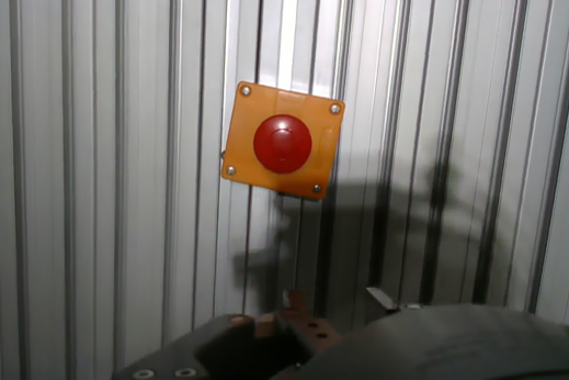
- I'm about to grab the button. How wide is it?
- 3.9 centimeters
- How far does the button lie from the point of view of this shot?
- 33.4 centimeters
